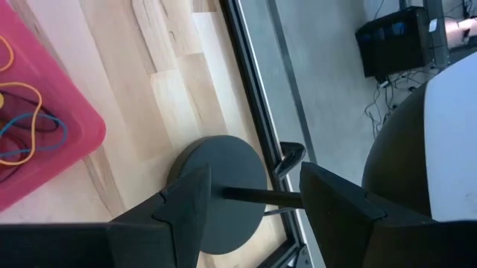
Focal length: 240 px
(1) Is the pink bin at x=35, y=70 leftwards compared to the claw?
Solution: yes
(2) Tell me how much farther the gripper must advance to line up with the pink bin. Roughly is fine. Tell me briefly.
Solution: Roughly 5 inches ahead of the tips.
